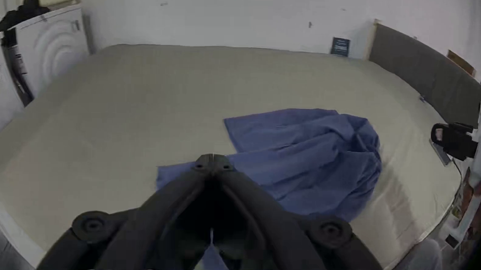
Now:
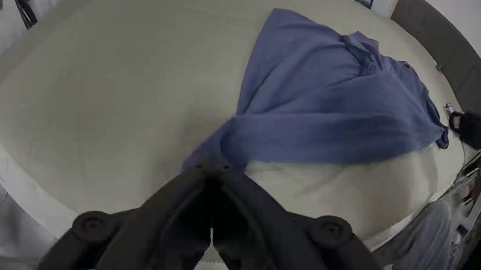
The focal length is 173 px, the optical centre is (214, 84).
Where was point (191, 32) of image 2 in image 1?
[167, 150]
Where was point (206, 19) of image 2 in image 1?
[181, 133]
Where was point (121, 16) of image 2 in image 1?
[107, 125]
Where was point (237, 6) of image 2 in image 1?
[210, 110]
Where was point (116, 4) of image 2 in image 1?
[102, 107]
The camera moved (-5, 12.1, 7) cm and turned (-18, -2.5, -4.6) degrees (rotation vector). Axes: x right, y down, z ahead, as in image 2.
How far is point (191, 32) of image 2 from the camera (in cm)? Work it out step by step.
Match in image 1: (167, 150)
Lens distortion: too large to triangulate
Estimated depth ≈ 32.1 cm
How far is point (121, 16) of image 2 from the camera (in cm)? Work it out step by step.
Match in image 1: (107, 125)
Lens distortion: too large to triangulate
Estimated depth ≈ 35.7 cm
